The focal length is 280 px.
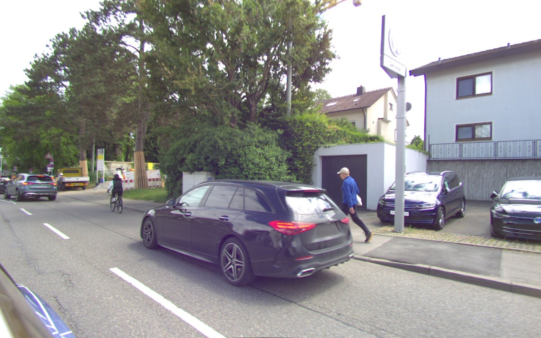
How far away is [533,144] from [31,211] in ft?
79.0

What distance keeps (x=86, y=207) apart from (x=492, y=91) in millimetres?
22479

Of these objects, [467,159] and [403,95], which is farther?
[467,159]

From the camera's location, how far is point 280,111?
15.1 metres

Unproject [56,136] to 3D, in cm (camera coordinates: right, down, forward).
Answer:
(-2748, -402, 3688)

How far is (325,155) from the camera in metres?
14.2

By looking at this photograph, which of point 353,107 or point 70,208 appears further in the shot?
point 353,107

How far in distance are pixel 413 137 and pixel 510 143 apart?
1689 inches

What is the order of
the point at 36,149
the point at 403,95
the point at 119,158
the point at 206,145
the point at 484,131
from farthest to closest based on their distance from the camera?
the point at 119,158 → the point at 36,149 → the point at 484,131 → the point at 206,145 → the point at 403,95

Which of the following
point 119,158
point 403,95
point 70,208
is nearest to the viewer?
point 403,95

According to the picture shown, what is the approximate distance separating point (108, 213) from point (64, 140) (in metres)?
38.1

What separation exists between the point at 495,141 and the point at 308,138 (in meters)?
11.1

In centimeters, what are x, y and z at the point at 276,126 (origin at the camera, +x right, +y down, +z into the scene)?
(51, -209, 1456)

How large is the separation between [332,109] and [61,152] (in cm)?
3902

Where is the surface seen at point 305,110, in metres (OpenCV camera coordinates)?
(2.15, -3.09, 15.53)

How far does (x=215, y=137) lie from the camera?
11441 mm

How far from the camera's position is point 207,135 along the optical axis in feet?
38.4

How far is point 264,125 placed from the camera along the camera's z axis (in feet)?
47.2

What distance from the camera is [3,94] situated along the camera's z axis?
152 ft

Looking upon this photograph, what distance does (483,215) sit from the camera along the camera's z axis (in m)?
9.57

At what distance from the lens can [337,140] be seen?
14.7 metres

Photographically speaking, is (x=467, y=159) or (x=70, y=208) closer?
(x=70, y=208)

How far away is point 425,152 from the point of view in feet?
52.9
